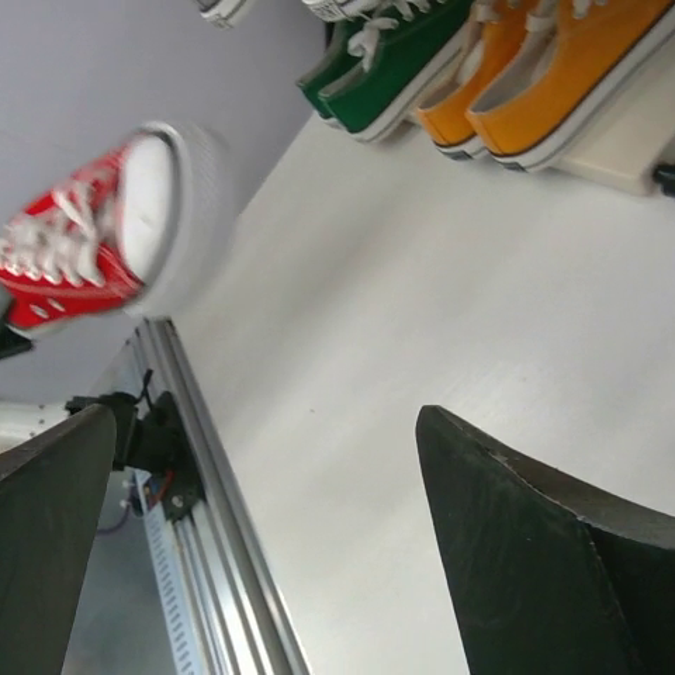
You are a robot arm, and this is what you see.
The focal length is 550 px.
Q1. Could the gripper sweep through the whole left half of the photo and hit the orange shoe seen at (585,48)?
A1. no

Q2. Would a gripper nudging the orange shoe seen at (585,48) straight to the image's vertical midline push it right or left?
A2. left

Q3. For a time-of-flight sensor at the lens, would the red shoe seen at (92,246) or the orange shoe seen at (585,48) return its echo earlier? Answer the orange shoe seen at (585,48) or the red shoe seen at (92,246).
A3. the red shoe

Q4. Does the red shoe seen at (92,246) fall inside the right half of the frame?
A4. no

Q5. After exchanging the two side halves of this picture, would the right half contain the red shoe seen at (92,246)?
A5. yes

Q6. Turn the image upside down: which of the red shoe seen at (92,246) or the orange shoe seen at (585,48) would now appear lower?
A6. the orange shoe

